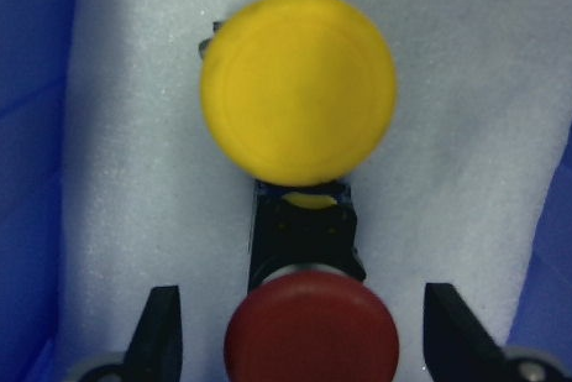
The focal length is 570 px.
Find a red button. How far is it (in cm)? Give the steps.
Location: (310, 338)
Endpoints: (226, 336), (397, 336)
Apparent size = 397 - 226 = 171 px
Actual size ~ 3.7 cm
Distance = focal length * actual size / apparent size = 570 * 3.7 / 171 = 12.3 cm
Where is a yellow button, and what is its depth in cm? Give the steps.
Location: (299, 87)
Endpoints: (201, 89), (395, 89)
Apparent size = 395 - 201 = 194 px
Actual size ~ 3.7 cm
Distance = focal length * actual size / apparent size = 570 * 3.7 / 194 = 10.9 cm
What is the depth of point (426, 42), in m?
0.184
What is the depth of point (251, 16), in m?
0.107
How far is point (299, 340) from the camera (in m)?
0.122
